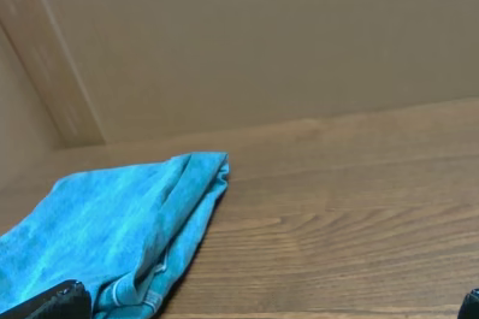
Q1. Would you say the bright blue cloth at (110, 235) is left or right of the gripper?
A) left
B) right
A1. A

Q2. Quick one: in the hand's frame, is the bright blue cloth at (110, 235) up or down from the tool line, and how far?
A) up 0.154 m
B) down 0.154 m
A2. B

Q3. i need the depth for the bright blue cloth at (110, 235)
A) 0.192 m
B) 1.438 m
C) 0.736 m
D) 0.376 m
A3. D

